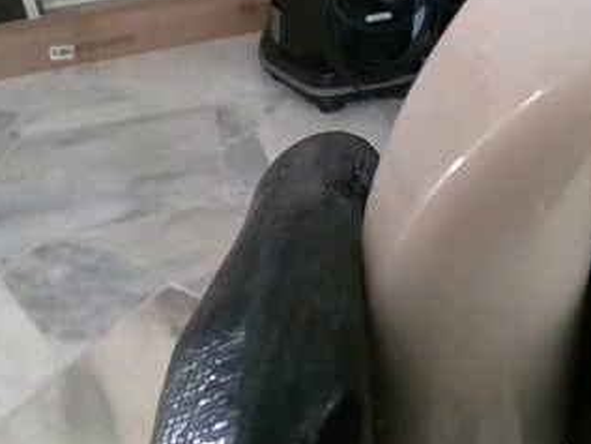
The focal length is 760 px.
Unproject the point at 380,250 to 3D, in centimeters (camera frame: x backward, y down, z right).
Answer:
(-6.6, 0.2, 0.7)

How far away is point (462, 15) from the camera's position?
0.217 ft

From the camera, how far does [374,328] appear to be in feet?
0.228

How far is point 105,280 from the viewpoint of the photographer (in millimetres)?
1146

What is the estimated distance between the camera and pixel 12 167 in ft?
4.439

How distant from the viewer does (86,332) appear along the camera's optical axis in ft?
3.516

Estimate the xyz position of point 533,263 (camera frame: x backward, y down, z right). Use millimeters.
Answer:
(-61, 3, 19)

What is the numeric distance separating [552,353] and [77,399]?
38.95 inches

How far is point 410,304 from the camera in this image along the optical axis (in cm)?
6.5

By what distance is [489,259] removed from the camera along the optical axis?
0.060 meters

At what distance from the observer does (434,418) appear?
0.073 metres

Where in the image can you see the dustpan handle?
(575,49)
